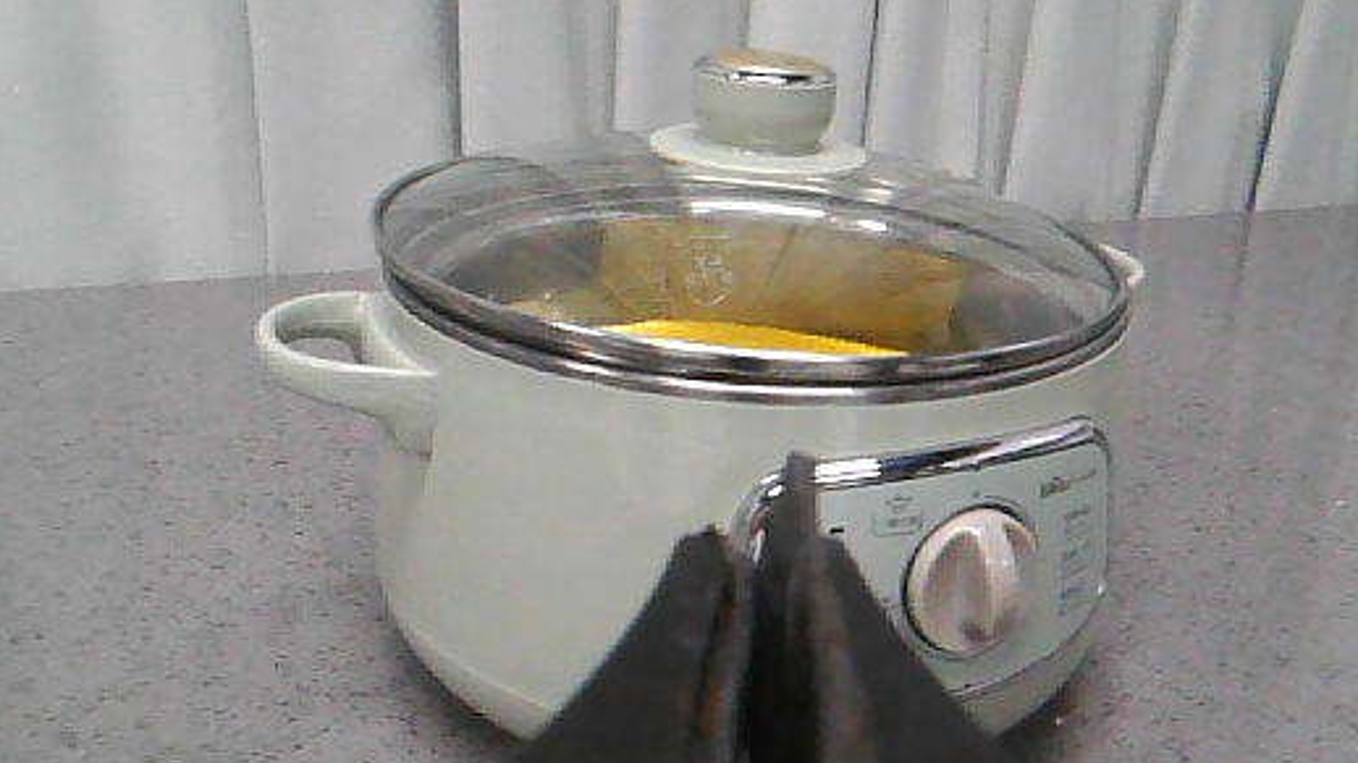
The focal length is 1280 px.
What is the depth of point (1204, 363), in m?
0.739
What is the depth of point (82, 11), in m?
0.697
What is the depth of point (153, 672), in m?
0.413
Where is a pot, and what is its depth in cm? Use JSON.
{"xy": [601, 339], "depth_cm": 31.8}
